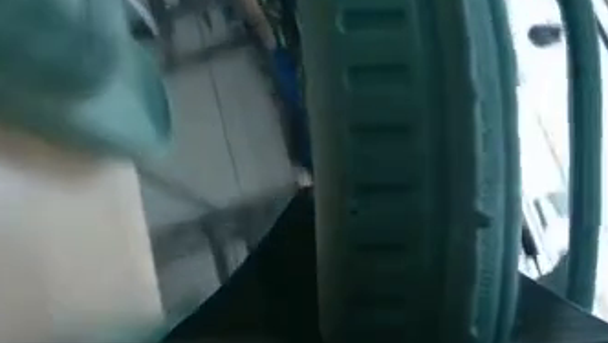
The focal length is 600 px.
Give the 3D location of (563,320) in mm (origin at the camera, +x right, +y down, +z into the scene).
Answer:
(28, 16, 65)

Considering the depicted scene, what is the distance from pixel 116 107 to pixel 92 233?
0.063 m

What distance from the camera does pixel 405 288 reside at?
6.2 cm

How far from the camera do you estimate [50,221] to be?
0.265 metres

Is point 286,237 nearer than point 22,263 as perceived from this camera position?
Yes

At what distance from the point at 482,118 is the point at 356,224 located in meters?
0.017

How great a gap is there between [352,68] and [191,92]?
4095 millimetres

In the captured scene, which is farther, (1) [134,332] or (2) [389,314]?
(1) [134,332]

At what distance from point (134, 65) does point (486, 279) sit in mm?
308

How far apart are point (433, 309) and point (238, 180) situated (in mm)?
4135

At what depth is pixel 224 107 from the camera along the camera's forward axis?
4150 millimetres

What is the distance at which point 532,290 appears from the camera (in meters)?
0.070

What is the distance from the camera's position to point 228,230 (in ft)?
11.091

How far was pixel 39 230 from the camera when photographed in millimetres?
256

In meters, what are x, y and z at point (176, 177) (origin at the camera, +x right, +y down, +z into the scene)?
(-0.766, 0.026, 3.644)

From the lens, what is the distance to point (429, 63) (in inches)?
2.36

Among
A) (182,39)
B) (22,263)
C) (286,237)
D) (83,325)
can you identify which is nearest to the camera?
(286,237)

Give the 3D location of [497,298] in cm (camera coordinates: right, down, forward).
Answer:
(2.0, 1.3, 6.2)

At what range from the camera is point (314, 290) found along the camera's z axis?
70 millimetres

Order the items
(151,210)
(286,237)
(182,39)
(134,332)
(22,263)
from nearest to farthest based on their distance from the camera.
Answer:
(286,237) → (22,263) → (134,332) → (151,210) → (182,39)

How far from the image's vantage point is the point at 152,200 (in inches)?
125.59

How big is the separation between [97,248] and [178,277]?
3.015m

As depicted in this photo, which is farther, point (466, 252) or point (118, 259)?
point (118, 259)
